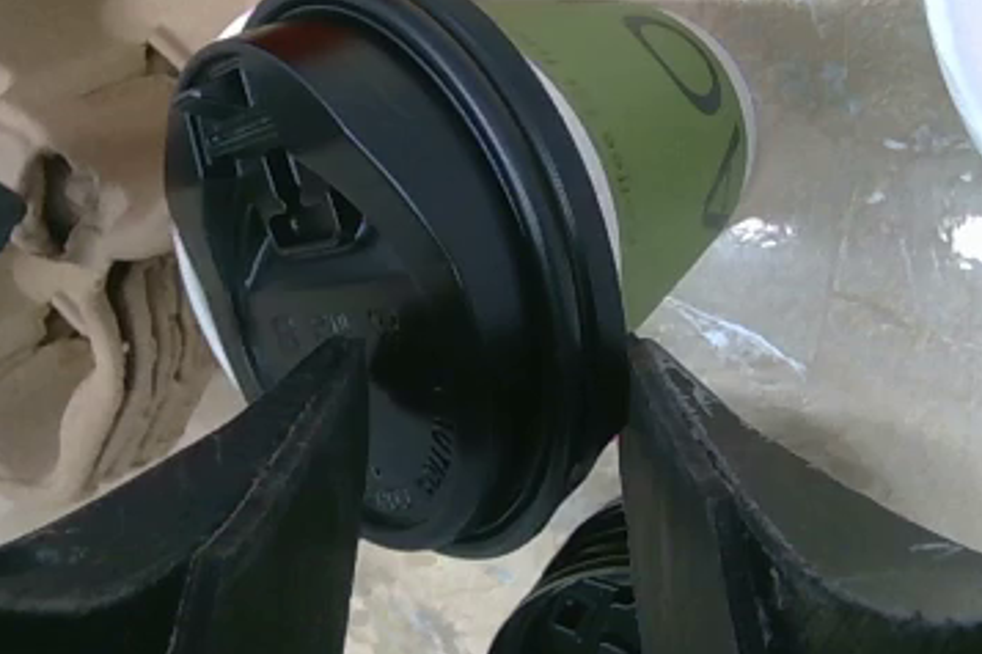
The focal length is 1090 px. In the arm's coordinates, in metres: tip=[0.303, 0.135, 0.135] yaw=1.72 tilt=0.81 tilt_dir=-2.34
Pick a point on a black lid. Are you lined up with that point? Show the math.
Black lid: at (394, 270)
Going straight down, the gripper lands at: (487, 361)
Gap right in the picture ≈ -0.007 m
Gap up in the picture ≈ 0.015 m
Picture right, in the arm's axes = (cos(yaw), sin(yaw)) = (cos(1.72), sin(1.72)) = (-0.149, 0.989)
Picture up, in the arm's axes = (-sin(yaw), cos(yaw)) = (-0.989, -0.149)
Move = gap right × picture right + gap up × picture up = -0.007 × (-0.149, 0.989) + 0.015 × (-0.989, -0.149) = (-0.014, -0.009) m
New position = tip + move = (0.303, 0.135) + (-0.014, -0.009) = (0.289, 0.126) m
Length of the move = √((-0.014)² + (-0.009)²) = 0.017 m
Lined up (within 0.02 m)? 0.017 < 0.02, so yes
